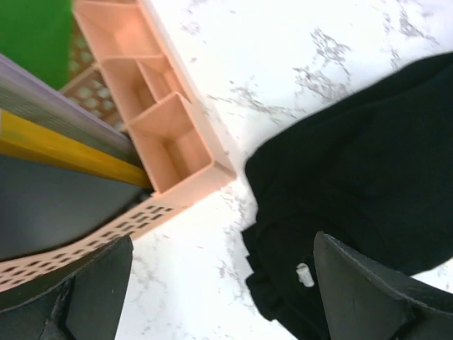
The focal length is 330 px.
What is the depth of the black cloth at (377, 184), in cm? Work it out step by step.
Actual size ≈ 18.0 cm
Endpoints: (324, 110), (435, 265)
Size in pixels = √((435 - 324)² + (265 - 110)²) = 191 px
Depth = focal length × actual size / size in pixels = 330 × 18.0 / 191 = 31.1 cm
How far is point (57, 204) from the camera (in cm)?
24.8
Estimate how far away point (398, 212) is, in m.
0.289
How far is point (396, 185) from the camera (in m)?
0.287
